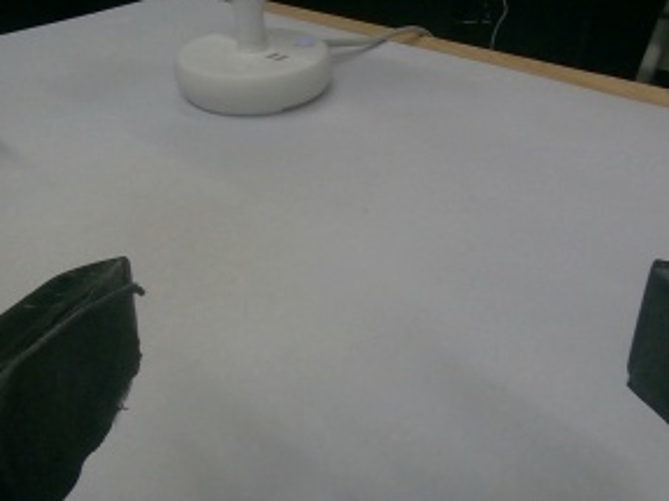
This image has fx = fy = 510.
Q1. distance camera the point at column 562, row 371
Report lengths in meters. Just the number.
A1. 0.186

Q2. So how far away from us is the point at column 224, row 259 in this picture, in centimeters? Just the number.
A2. 23.5

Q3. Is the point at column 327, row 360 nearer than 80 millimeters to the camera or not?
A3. No

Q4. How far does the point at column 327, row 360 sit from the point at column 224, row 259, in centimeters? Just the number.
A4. 7.5

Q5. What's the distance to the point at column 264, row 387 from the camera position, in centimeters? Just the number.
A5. 18.0

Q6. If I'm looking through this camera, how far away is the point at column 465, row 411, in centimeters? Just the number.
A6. 17.3

